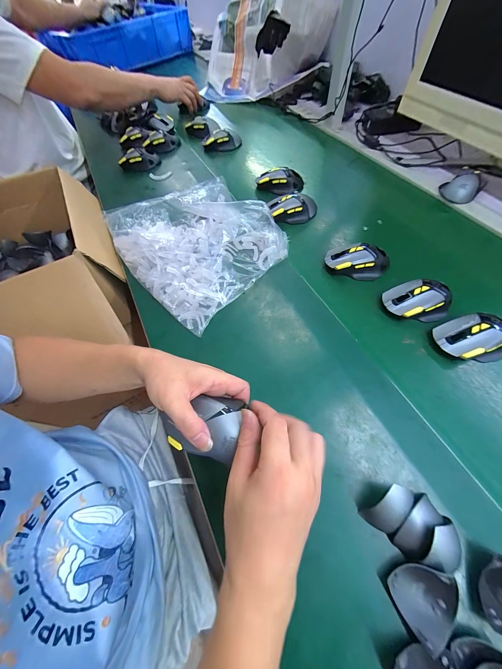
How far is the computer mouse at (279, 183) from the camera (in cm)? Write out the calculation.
Opposite edges: (256, 188), (303, 180)
Real size: about 12.0 cm
Size in the image = sqrt((303 - 256)^2 + (188 - 180)^2) = 48 px
Focal length: about 230 px
Depth = focal length * real size / size in the image = 230 * 12.0 / 48 = 57.5 cm
